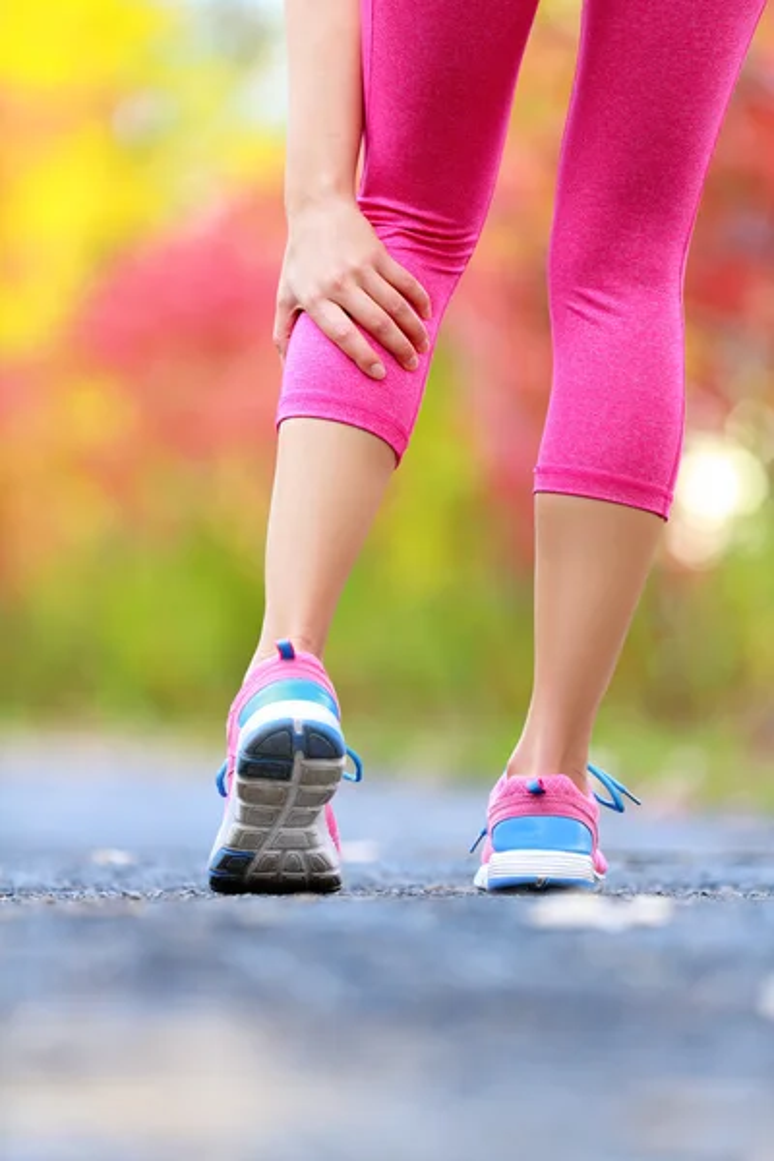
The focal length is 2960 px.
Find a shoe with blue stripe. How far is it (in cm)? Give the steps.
Location: (281, 782)
Edges: (269, 893), (291, 643)
Span in pixels = √((291 - 269)² + (893 - 643)²) = 251 px
Real span ≈ 18.5 cm
Distance from the camera = focal length × real span / span in pixels = 2960 × 18.5 / 251 = 218.2 cm
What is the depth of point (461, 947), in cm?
181.9
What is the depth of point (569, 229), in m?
2.379
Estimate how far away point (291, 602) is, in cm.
226.3
